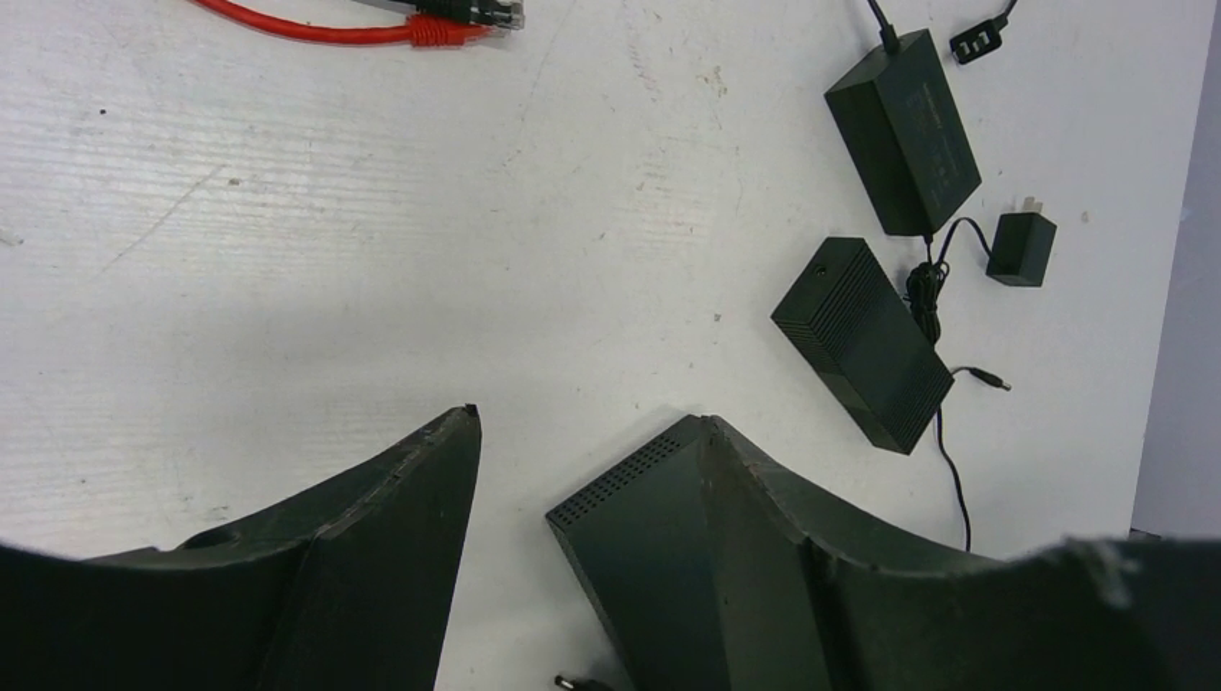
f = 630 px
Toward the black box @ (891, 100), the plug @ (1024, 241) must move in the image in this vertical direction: up.
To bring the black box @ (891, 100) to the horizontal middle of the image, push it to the left.
